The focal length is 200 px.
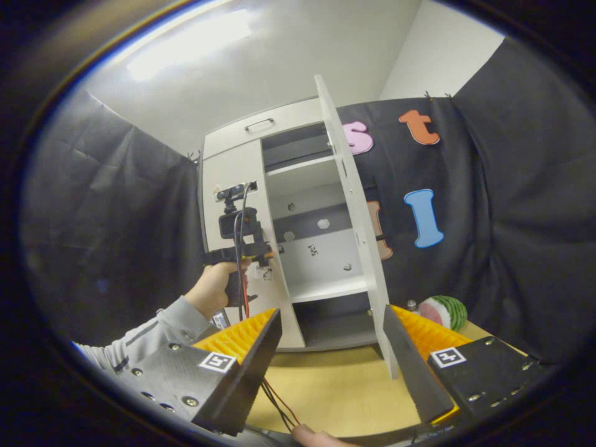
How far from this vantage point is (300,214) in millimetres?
843

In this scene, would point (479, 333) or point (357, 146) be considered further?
point (357, 146)

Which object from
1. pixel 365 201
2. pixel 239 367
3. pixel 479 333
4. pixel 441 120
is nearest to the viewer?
pixel 239 367

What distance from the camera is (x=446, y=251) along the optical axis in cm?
73.2

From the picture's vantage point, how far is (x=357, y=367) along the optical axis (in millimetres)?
472

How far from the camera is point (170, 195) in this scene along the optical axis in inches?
35.27

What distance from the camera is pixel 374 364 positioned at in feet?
1.516

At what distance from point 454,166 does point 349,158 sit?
30.97 inches

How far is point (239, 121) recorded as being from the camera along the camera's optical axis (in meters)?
0.648

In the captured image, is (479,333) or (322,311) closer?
(479,333)

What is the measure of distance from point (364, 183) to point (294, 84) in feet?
5.156

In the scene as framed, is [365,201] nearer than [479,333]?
Yes

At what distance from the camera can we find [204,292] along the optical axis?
0.980ft

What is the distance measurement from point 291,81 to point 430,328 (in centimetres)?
217.7

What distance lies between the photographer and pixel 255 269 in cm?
55.3

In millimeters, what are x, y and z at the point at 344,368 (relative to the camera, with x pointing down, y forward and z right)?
(546, 483, 130)

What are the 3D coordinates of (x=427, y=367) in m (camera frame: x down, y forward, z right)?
(0.073, 0.051, 0.053)

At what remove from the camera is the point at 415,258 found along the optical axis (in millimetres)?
785

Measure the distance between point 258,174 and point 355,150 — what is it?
0.564 metres

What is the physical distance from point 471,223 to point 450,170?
315mm

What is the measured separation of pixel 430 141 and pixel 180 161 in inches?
54.49

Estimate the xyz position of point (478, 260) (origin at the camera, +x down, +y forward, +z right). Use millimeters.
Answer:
(211, 680, 899)

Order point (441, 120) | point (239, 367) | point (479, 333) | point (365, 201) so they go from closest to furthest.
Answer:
point (239, 367) → point (365, 201) → point (479, 333) → point (441, 120)
